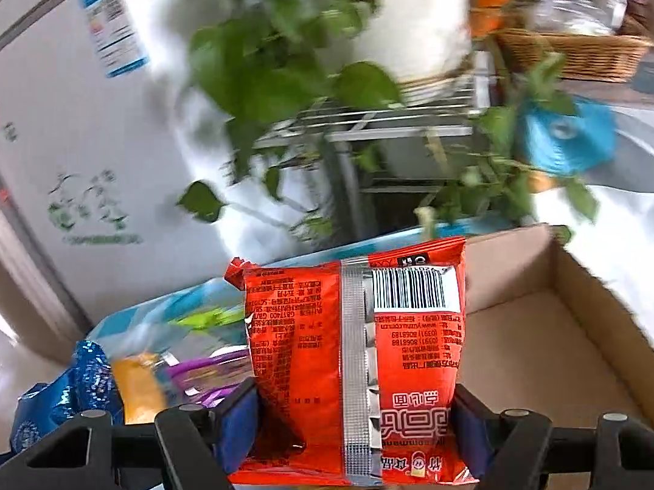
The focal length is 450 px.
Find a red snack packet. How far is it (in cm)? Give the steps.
Position in the image: (356, 346)
Edge pixels: (344, 260), (350, 483)
Span in the image = sqrt((350 - 344)**2 + (483 - 260)**2) = 223 px
Actual span ~ 6.5 cm
Depth = focal length * actual span / span in the image = 450 * 6.5 / 223 = 13.1 cm
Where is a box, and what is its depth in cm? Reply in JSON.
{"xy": [552, 346], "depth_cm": 34.7}
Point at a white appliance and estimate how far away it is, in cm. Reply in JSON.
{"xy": [92, 123], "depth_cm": 47.1}
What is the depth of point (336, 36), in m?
0.359
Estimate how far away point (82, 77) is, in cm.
42.8
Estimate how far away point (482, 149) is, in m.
0.449
